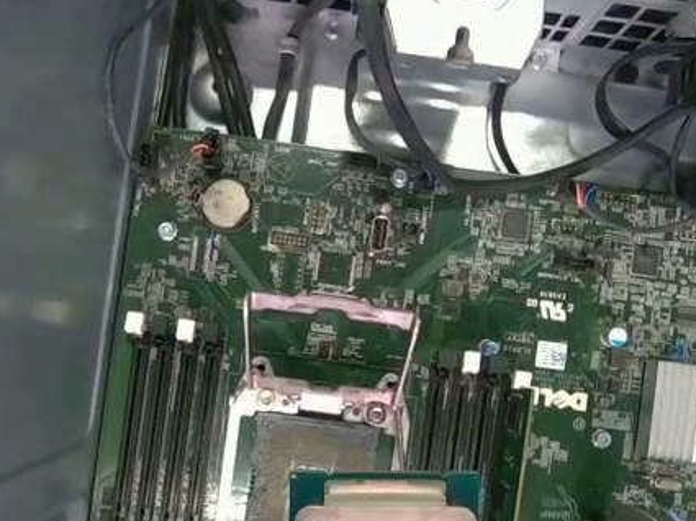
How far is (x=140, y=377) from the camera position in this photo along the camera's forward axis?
0.27 meters

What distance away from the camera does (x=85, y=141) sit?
23.2 centimetres

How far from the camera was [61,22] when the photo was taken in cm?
20.1

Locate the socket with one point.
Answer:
(311,467)

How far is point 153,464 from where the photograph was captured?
267 millimetres

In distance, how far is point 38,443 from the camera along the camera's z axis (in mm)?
218

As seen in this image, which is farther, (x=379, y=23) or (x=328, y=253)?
(x=328, y=253)

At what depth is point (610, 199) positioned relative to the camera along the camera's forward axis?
284 millimetres

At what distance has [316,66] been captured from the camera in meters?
0.30

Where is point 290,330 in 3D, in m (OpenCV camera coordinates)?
(-0.024, 0.030, 0.276)

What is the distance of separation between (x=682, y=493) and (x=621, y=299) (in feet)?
0.29

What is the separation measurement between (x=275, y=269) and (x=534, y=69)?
5.88 inches

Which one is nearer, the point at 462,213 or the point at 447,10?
the point at 447,10

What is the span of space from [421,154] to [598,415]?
136 millimetres

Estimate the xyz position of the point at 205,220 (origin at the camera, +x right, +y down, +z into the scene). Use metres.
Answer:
(-0.061, -0.017, 0.278)

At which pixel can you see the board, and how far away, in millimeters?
(564, 269), 279 millimeters

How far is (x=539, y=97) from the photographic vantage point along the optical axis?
302 mm

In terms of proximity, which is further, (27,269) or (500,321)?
(500,321)

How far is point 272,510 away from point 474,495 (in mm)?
141
